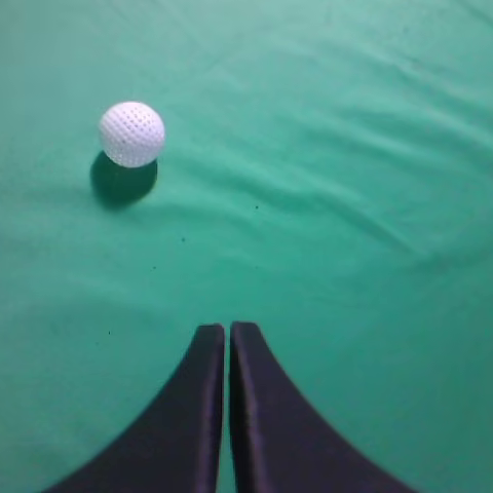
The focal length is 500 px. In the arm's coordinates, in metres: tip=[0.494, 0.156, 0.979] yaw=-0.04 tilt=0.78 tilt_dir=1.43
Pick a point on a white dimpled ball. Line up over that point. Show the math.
White dimpled ball: pixel (131, 128)
Where the gripper would land: (195, 410)
Gap right in the picture ≈ -0.043 m
Gap up in the picture ≈ 0.148 m
Picture right, in the arm's axes = (cos(yaw), sin(yaw)) = (cos(-0.04), sin(-0.04)) = (0.999, -0.040)
Picture up, in the arm's axes = (-sin(yaw), cos(yaw)) = (0.040, 0.999)
Move = gap right × picture right + gap up × picture up = -0.043 × (0.999, -0.040) + 0.148 × (0.040, 0.999) = (-0.037, 0.150) m
Goal = tip + move = (0.494, 0.156) + (-0.037, 0.150) = (0.457, 0.306) m
Distance to move = √((-0.037)² + 0.150²) = 0.154 m
Lined up to begin with (within 0.02 m)? 0.154 ≥ 0.02, so no
